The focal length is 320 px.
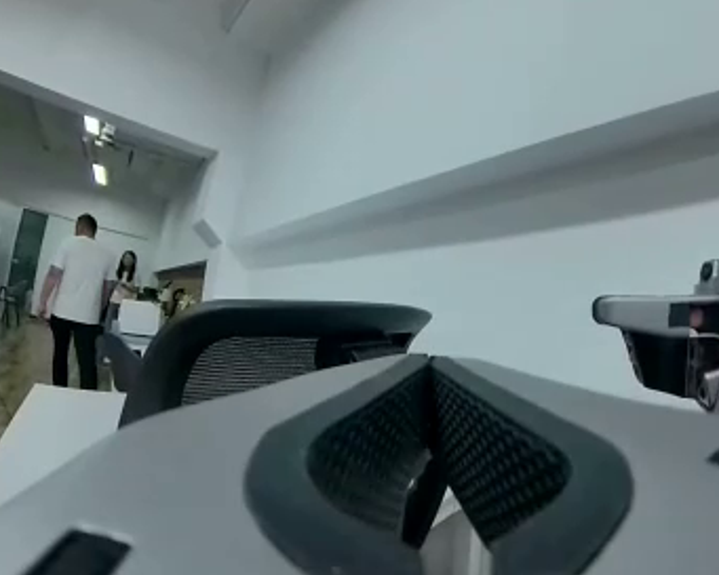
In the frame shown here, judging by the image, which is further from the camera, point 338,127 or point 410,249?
point 338,127

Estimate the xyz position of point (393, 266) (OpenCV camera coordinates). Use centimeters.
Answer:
(11.2, -6.9, 107.5)

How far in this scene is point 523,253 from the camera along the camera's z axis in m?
0.71

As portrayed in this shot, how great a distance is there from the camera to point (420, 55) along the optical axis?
2.771 feet

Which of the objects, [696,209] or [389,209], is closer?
[696,209]

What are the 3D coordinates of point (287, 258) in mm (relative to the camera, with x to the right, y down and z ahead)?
(-382, -149, 1712)

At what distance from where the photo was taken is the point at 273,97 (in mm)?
1928

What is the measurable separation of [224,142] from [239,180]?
1.103 ft

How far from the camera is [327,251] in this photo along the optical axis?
1403mm

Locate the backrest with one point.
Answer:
(270,348)

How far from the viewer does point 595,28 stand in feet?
1.35

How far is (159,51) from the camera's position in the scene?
1772mm

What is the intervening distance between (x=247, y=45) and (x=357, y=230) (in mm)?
2165

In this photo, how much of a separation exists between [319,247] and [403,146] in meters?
0.72

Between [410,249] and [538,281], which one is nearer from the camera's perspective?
[538,281]

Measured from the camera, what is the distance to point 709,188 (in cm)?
37.3

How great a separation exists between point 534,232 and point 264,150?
5.514 ft

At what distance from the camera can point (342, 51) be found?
1.27m
